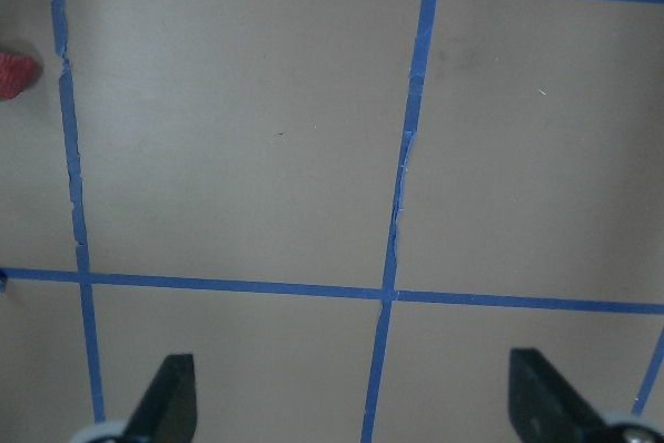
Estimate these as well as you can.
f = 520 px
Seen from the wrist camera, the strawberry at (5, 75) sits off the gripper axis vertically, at 10.6 cm up.
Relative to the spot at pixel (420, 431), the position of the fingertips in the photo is higher.
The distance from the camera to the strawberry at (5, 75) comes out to 33.8 cm.
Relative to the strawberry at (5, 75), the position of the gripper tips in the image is lower.
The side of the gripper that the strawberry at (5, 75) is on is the left.
